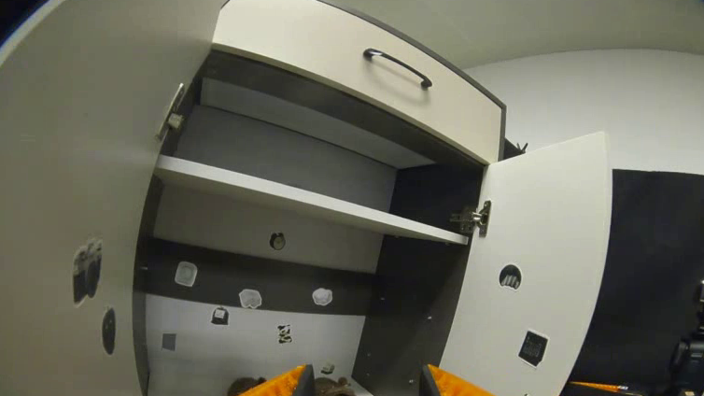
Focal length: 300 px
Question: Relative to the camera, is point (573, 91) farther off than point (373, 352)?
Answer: Yep

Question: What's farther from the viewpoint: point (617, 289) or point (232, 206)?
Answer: Point (617, 289)

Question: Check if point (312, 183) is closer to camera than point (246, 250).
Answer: Nope

